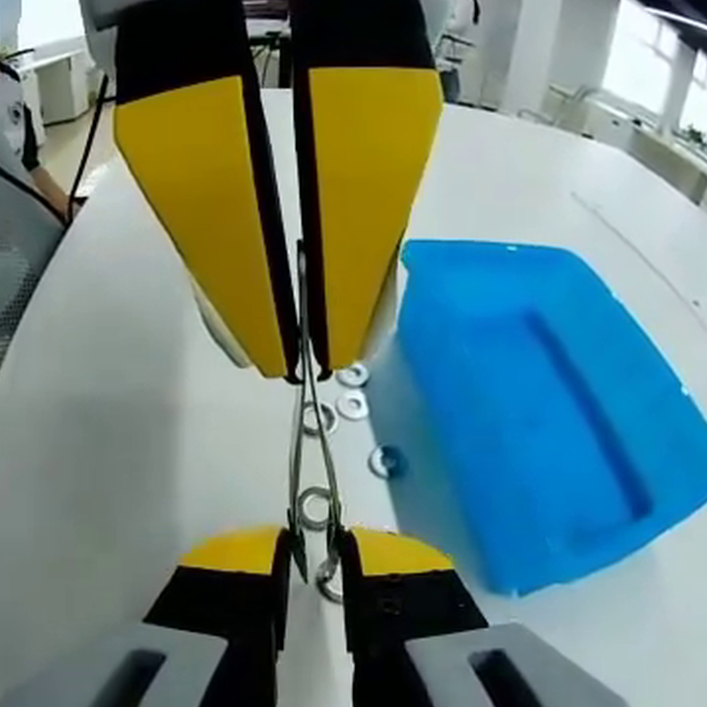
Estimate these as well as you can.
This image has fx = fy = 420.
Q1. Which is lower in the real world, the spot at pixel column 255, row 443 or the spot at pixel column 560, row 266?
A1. the spot at pixel column 255, row 443

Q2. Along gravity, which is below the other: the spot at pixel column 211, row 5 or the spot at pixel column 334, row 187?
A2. the spot at pixel column 334, row 187

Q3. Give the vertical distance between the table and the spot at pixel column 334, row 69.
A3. 14.6 centimeters

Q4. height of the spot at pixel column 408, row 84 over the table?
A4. 14.5 centimeters

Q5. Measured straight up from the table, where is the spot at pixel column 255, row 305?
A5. 11.5 centimeters

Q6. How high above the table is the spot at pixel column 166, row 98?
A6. 14.2 centimeters

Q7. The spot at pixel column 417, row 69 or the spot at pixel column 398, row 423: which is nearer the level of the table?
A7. the spot at pixel column 398, row 423

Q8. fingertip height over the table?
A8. 2.3 centimeters

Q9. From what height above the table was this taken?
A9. 15.4 centimeters

